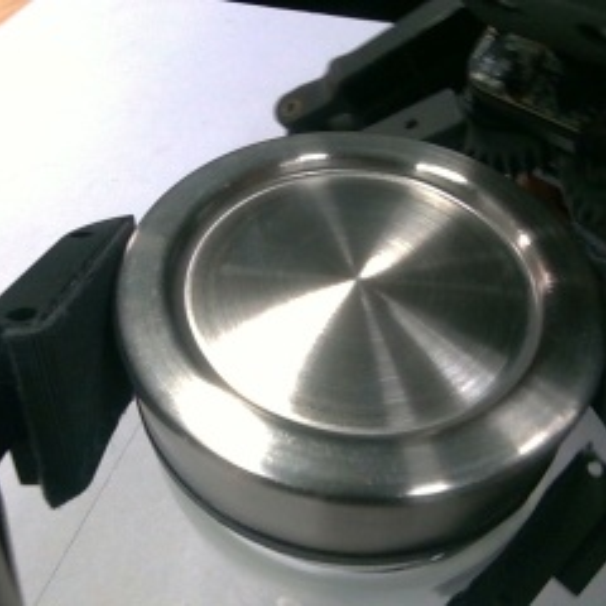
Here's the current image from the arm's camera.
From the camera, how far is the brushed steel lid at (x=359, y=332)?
About 8.1 cm from the camera.
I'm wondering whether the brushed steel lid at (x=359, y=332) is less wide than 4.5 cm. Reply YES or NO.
NO.
